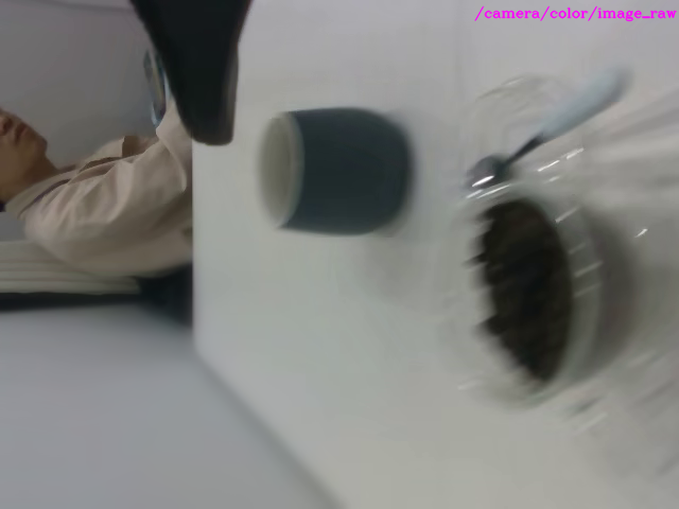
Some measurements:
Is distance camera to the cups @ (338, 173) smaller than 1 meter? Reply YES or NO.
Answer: YES.
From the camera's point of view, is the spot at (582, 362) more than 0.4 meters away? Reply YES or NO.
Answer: NO.
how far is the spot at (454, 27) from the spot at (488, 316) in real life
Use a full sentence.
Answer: The Euclidean distance from the spot at (488, 316) to the spot at (454, 27) measures 0.215 meters.
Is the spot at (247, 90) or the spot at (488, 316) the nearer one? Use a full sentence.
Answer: Looking at the spot at (247, 90) and the spot at (488, 316), what sits nearer the lens is the spot at (488, 316).
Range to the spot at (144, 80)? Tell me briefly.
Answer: The spot at (144, 80) is at a depth of 1.732 meters.
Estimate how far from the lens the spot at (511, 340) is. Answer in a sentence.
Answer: The distance between the camera and the spot at (511, 340) comes out to 0.271 meters.
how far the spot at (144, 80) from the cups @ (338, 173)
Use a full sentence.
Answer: As the crow flies, the spot at (144, 80) to the cups @ (338, 173) is 1.446 meters.
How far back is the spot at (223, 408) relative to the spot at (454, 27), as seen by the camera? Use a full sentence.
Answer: The depth offset of the spot at (223, 408) relative to the spot at (454, 27) is 0.383 meters.
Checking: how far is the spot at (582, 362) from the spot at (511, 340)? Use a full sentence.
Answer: The direct distance between the spot at (582, 362) and the spot at (511, 340) works out to 0.030 meters.
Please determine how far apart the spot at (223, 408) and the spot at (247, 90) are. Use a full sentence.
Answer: The Euclidean distance from the spot at (223, 408) to the spot at (247, 90) measures 0.385 meters.
